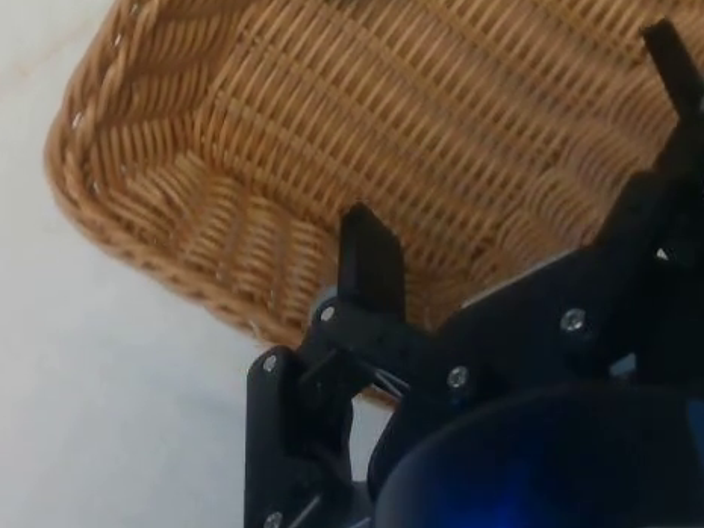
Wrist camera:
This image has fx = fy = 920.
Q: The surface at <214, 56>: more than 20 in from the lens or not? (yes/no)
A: no
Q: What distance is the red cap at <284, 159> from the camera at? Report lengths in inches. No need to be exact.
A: I can't see the red cap here.
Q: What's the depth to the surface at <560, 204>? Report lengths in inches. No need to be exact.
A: Its depth is about 14 in.
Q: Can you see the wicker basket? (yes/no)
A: yes
